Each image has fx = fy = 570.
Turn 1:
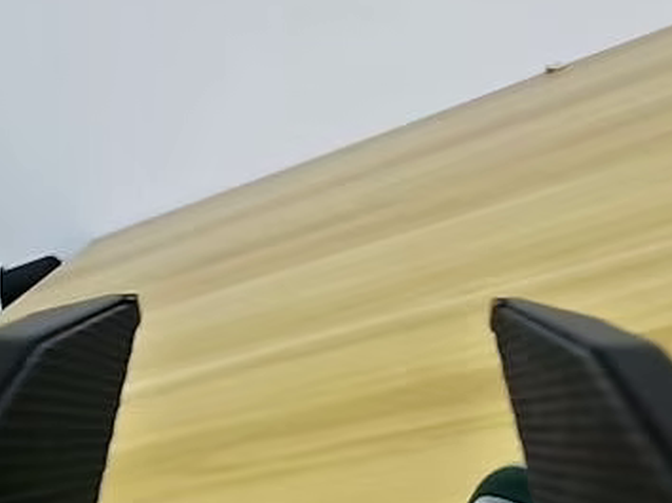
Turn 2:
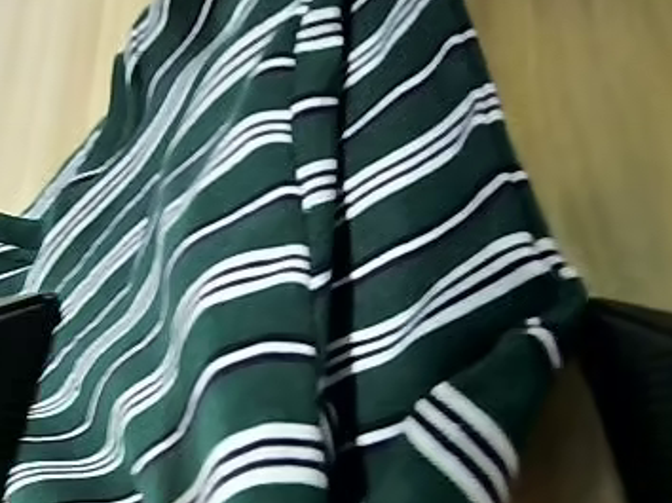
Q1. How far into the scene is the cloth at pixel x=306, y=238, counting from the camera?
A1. 10.3 centimeters

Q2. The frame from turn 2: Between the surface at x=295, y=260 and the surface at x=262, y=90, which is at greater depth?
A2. the surface at x=262, y=90

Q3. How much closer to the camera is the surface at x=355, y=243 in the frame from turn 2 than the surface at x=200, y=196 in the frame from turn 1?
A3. 67.8 centimeters

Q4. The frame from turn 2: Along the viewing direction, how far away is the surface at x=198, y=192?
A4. 11.7 centimeters

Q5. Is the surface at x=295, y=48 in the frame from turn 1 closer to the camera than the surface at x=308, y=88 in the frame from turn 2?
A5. no

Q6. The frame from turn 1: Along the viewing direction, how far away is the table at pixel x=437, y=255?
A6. 40.1 centimeters

